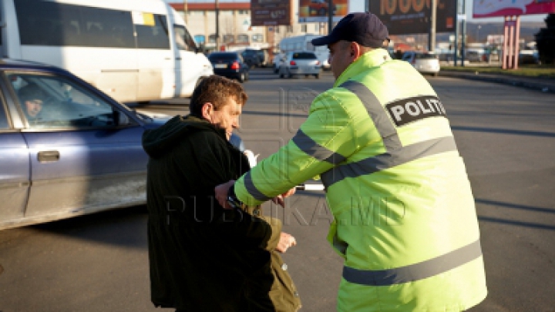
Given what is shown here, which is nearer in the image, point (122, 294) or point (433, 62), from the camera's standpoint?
point (122, 294)

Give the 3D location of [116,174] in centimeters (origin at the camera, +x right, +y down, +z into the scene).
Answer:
(-159, 18, 571)

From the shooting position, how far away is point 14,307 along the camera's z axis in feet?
13.6

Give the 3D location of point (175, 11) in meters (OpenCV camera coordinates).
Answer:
(-3.09, -4.35, 17.39)

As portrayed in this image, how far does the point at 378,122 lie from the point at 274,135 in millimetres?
9824

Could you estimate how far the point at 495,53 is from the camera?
6550 centimetres

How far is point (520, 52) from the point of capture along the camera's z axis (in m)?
57.9

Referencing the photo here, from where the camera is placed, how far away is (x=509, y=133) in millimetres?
11805

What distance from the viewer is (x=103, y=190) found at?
564 cm

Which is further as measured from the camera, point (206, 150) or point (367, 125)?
point (206, 150)

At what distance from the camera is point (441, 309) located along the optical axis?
6.82 ft

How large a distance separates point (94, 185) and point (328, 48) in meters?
3.85

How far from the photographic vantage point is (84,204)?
5.55m

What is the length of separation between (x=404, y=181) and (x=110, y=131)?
428 cm

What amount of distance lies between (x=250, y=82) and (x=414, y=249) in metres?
27.2

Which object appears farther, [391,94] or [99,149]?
[99,149]

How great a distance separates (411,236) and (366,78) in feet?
1.92

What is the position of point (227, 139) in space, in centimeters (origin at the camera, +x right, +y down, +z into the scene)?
(-25, -8, 285)

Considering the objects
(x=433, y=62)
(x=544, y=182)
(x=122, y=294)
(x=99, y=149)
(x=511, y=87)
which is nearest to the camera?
(x=122, y=294)

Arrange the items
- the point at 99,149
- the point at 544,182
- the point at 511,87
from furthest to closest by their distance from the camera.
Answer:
the point at 511,87
the point at 544,182
the point at 99,149

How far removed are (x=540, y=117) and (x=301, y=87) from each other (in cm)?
1199

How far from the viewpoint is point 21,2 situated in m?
13.1

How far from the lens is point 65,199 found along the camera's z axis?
5379 millimetres
